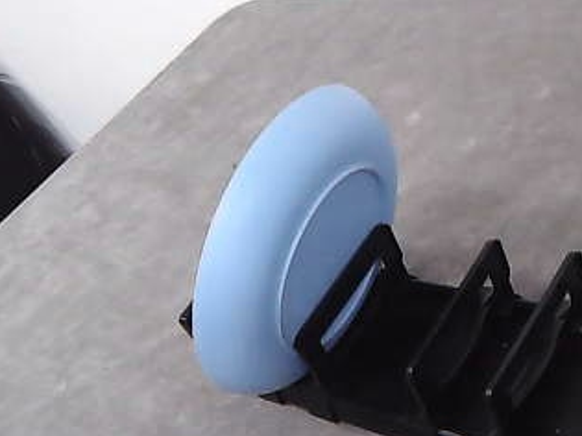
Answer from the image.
### Direction check: does moving the black rack @ (564, 398) to the blue plate @ (315, 183) mean going left or right in the image? Answer in JSON.
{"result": "left"}

### With the blue plate @ (315, 183) as the fixed target, is the black rack @ (564, 398) moved down or up in the image? Answer in JSON.
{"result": "up"}

